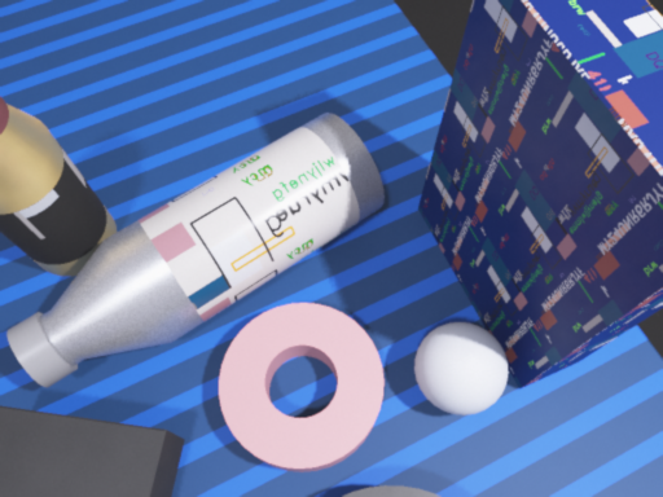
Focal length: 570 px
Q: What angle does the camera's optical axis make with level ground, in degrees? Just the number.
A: 65
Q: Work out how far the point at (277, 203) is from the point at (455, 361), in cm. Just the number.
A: 10.0
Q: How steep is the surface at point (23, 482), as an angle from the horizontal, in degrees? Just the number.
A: 0
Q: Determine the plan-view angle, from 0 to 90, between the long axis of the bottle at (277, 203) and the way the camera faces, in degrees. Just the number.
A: 55
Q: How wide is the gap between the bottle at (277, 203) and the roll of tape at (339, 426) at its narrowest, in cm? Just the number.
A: 1.2
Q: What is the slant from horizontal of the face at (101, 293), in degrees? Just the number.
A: 25
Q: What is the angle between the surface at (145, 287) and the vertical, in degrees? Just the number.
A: 62
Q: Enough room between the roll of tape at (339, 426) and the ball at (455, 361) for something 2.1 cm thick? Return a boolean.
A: False
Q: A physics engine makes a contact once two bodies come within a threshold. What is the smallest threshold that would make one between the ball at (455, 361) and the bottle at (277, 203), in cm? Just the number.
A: 6.3
